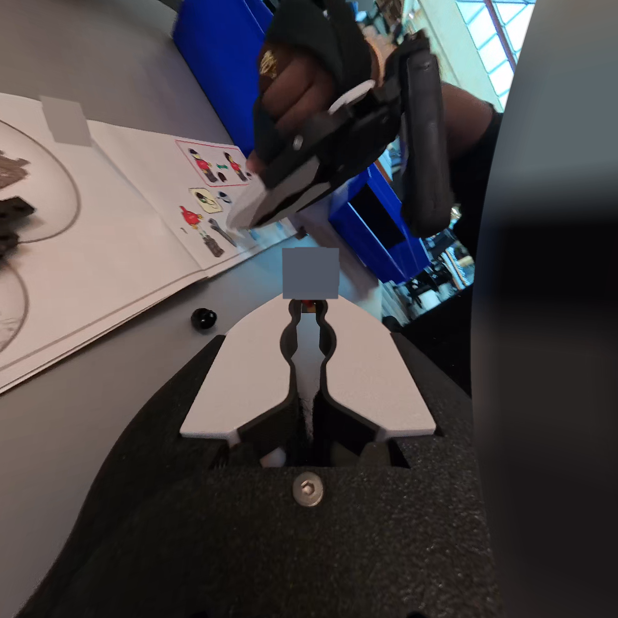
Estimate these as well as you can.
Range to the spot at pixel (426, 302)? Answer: 172.5 inches
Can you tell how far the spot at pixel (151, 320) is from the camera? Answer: 5.8 inches
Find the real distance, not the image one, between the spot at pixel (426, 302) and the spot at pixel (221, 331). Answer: 184.0 inches
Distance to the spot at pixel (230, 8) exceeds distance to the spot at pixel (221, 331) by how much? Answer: 4.1 inches
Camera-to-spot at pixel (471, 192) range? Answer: 12.0 inches
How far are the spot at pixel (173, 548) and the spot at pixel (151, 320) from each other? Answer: 5.0 inches
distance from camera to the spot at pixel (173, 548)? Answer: 1.7 inches
